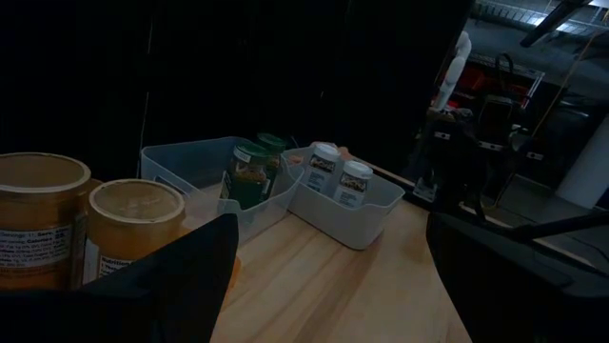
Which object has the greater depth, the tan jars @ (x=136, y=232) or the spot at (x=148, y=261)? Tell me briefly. The tan jars @ (x=136, y=232).
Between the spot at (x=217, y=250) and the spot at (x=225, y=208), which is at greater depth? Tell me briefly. Probably the spot at (x=225, y=208).
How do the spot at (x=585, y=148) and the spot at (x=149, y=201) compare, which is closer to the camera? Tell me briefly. The spot at (x=149, y=201), I think.
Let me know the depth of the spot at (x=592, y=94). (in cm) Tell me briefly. About 386.3 cm from the camera.
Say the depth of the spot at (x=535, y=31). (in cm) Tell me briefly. Roughly 385.3 cm.
